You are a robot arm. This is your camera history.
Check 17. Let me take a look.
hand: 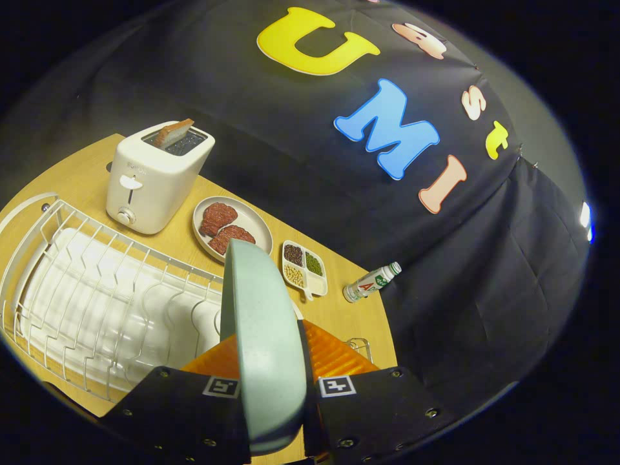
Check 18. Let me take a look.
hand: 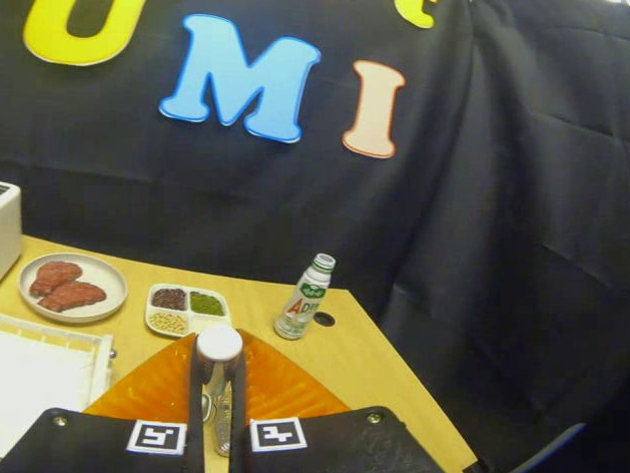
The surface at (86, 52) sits nineteen inches from the camera.
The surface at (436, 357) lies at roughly thirty-eight inches from the camera.
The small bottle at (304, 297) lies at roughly twenty-one inches from the camera.
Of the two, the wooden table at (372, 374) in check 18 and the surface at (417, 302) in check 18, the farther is the surface at (417, 302) in check 18.
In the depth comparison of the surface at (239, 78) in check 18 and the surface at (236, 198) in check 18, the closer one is the surface at (239, 78) in check 18.
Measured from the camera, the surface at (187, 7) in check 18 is twenty-one inches away.
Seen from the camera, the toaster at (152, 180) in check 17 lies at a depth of nine inches.
